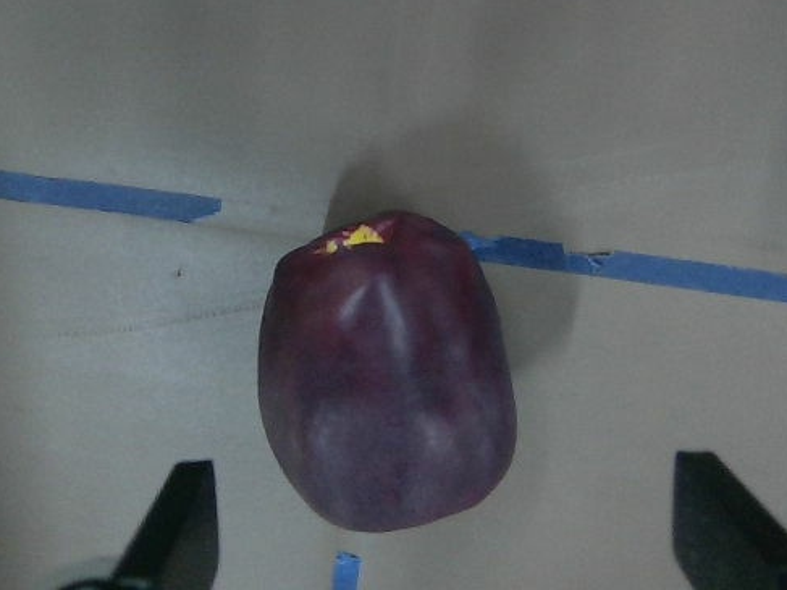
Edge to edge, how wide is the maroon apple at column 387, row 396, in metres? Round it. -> 0.07 metres
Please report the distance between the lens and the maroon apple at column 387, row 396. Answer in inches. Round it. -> 8 inches
